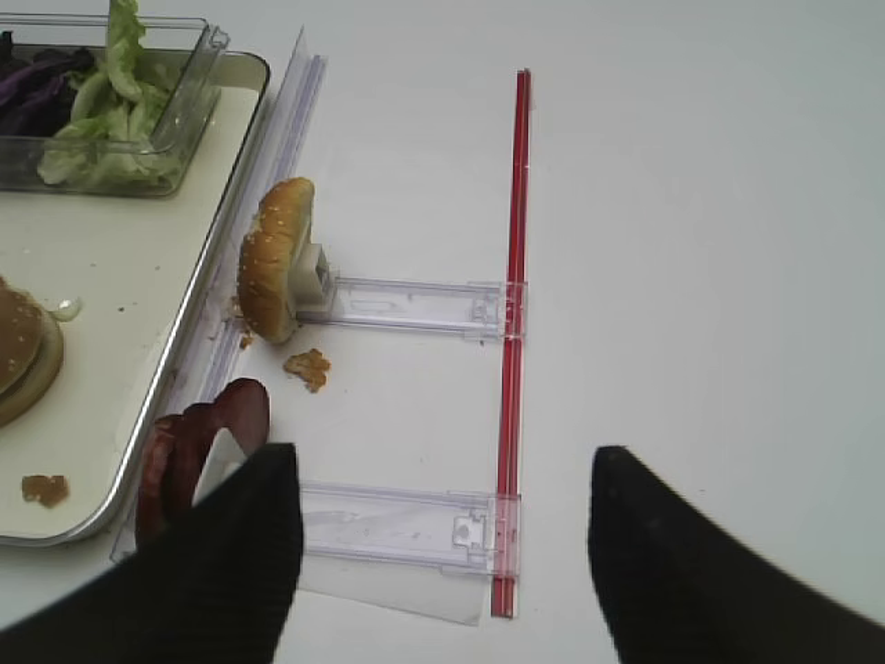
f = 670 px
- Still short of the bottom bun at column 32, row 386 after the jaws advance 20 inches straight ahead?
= No.
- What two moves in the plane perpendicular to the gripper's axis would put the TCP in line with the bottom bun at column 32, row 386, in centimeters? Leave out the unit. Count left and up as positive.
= [21.8, -9.6]
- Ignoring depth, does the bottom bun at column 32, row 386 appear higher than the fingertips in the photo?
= Yes.
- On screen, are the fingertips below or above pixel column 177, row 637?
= Above.
